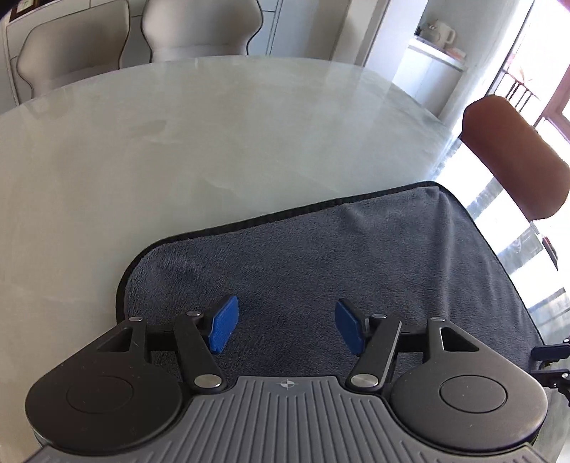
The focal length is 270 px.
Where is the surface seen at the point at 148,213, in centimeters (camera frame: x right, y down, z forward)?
(-10.9, -2.2, 19.1)

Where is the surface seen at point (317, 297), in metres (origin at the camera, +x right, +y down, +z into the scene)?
(0.020, 0.039, 0.179)

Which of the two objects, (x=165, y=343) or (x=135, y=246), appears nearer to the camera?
(x=165, y=343)

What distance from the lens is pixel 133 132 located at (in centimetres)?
24.1

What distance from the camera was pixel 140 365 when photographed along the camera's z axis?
0.062m

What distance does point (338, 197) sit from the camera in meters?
0.246

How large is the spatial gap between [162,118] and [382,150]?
0.275 m

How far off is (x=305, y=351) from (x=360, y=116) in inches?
13.46

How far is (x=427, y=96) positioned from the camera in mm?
1657

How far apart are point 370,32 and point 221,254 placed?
1.342m

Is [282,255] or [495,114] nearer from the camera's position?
[282,255]

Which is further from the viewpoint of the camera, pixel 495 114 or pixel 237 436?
pixel 495 114

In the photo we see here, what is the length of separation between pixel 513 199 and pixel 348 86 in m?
0.668

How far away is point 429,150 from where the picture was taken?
361 mm

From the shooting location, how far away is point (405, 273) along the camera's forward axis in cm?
20.5

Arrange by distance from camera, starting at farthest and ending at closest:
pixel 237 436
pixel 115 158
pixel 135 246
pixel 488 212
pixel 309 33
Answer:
1. pixel 309 33
2. pixel 488 212
3. pixel 115 158
4. pixel 135 246
5. pixel 237 436

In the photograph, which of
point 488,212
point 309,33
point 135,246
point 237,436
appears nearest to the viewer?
point 237,436

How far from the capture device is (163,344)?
0.087 metres

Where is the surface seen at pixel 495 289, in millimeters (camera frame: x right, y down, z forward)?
(226, 53, 223)

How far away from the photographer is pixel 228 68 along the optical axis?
1.248 ft

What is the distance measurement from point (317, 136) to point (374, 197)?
0.105m

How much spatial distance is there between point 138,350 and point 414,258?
218mm

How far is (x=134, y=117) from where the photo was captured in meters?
0.257
